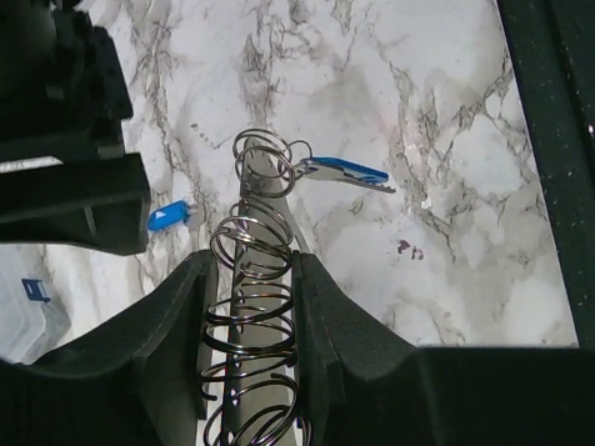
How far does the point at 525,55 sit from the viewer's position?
33.7cm

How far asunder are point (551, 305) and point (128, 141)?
41.0 centimetres

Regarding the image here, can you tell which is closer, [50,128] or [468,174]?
[50,128]

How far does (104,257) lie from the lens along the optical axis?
0.49 m

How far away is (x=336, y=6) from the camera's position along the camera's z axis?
16.17 inches

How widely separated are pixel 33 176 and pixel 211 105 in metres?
0.29

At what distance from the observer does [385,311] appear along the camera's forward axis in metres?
0.35

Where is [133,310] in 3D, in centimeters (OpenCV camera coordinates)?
(-3.3, 1.7, 9.6)

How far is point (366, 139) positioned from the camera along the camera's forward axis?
1.233ft

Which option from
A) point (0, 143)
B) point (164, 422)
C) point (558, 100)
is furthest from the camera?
point (558, 100)

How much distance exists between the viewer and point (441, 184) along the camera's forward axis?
1.126ft

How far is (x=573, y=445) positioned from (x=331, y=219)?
0.35 metres

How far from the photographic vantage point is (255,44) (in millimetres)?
445

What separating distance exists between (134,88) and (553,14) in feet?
1.29

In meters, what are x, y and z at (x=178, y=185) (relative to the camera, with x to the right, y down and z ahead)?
(-0.113, -0.036, 0.458)

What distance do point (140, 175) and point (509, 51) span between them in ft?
0.90

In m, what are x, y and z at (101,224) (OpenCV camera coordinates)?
(-0.089, 0.001, 0.219)

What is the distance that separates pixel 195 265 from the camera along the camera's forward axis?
12.8 centimetres

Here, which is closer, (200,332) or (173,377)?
(173,377)

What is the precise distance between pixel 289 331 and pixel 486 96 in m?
0.27

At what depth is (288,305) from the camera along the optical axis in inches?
5.37

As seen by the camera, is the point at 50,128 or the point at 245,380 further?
the point at 50,128

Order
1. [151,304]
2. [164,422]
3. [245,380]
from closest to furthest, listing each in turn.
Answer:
1. [164,422]
2. [151,304]
3. [245,380]
